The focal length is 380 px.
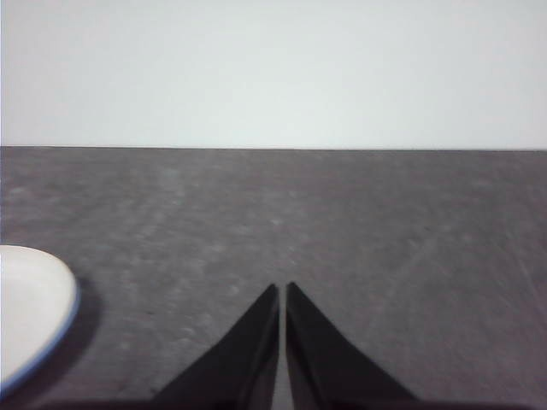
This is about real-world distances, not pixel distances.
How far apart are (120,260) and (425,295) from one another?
0.323m

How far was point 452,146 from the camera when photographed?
27.91 inches

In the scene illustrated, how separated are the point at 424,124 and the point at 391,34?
16.6cm

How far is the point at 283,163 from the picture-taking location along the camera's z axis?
674 millimetres

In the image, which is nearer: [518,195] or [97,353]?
[97,353]

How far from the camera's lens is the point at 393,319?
1.130 ft

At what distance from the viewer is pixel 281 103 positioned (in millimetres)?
690

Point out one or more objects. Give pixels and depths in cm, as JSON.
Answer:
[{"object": "white plate", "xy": [30, 302], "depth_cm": 35.2}]

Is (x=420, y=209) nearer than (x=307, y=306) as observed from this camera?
No

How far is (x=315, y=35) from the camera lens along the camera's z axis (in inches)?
25.01

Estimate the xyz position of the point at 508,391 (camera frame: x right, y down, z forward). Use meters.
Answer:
(0.166, 0.136, 0.279)

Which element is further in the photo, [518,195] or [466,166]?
[466,166]

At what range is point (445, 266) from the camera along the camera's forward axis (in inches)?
16.14

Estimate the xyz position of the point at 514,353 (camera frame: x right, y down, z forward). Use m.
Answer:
(0.188, 0.120, 0.310)

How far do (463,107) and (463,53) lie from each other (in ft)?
0.296

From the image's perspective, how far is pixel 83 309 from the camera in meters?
0.361

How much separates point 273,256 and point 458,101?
0.463m

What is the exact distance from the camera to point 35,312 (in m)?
0.342
